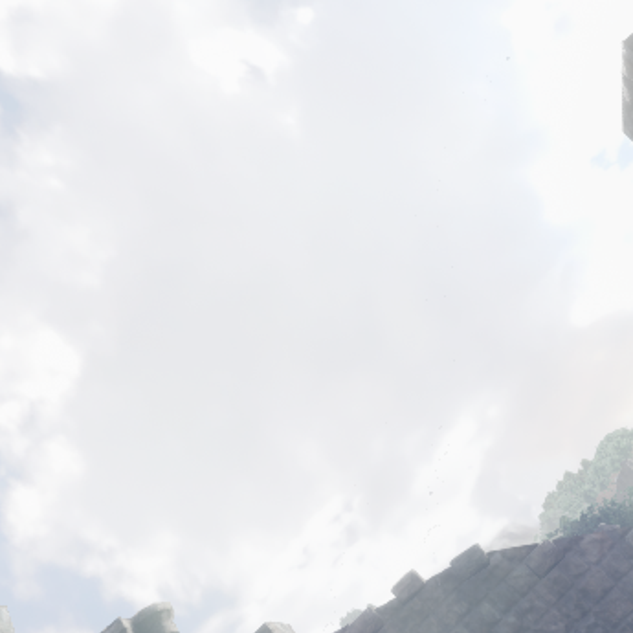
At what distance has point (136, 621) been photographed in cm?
820

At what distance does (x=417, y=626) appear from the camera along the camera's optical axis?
11.2 m

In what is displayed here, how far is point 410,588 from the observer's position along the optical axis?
37.9ft

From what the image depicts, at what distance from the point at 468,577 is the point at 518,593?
0.98 meters

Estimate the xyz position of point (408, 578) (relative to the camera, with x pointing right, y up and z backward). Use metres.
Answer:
(1.95, -5.47, -11.70)

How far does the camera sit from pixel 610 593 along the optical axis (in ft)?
33.8

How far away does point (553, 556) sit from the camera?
1091cm

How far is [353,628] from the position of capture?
11.6m

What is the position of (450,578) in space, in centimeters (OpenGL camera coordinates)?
(277, -536, -1141)

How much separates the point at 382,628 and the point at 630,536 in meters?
5.20

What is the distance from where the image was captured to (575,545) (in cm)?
1092

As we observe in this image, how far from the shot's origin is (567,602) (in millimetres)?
10456

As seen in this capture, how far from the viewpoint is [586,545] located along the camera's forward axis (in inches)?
427

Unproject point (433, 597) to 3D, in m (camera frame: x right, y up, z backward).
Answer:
(2.42, -5.70, -11.35)
